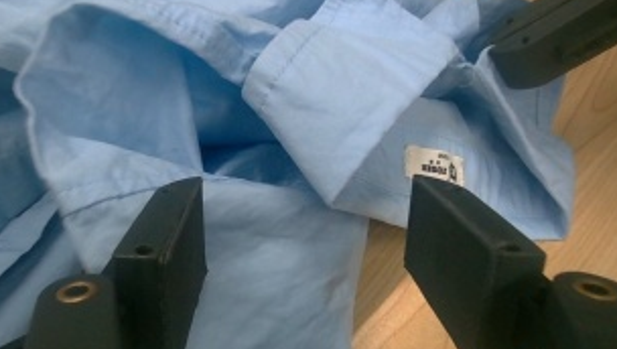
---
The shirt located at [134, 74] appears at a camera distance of 11.5cm.
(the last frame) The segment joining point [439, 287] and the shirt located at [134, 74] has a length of 9.2cm.
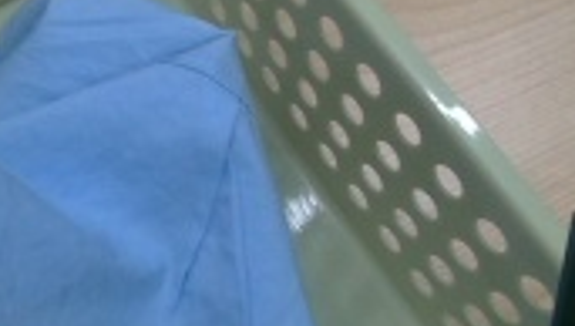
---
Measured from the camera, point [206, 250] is 16.0cm away.
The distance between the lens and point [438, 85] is 16.6cm.
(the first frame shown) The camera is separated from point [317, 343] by 11.0cm.
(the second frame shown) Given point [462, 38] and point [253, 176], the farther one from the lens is point [462, 38].
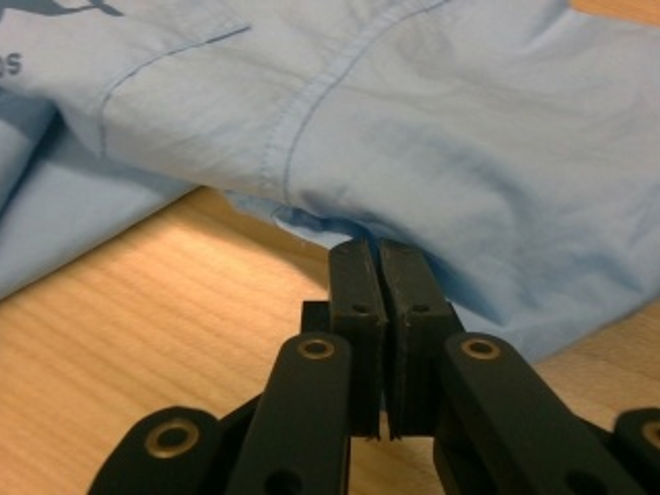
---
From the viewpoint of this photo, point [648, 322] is 12.2cm away.
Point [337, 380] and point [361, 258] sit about 3.7cm from each other.
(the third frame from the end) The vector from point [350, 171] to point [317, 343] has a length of 4.5cm.
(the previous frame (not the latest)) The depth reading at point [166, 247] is 16.2cm.
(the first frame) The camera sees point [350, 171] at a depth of 10.2cm.
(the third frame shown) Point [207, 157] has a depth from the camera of 11.5cm.
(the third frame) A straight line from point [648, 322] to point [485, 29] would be 11.0cm long.
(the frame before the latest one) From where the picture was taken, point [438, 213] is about 18.5cm away.
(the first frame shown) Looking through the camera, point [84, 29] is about 10.4cm away.
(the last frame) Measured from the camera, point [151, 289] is 13.7cm away.
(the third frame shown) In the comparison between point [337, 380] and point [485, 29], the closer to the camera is point [337, 380].
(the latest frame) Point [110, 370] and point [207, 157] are 6.8cm apart.
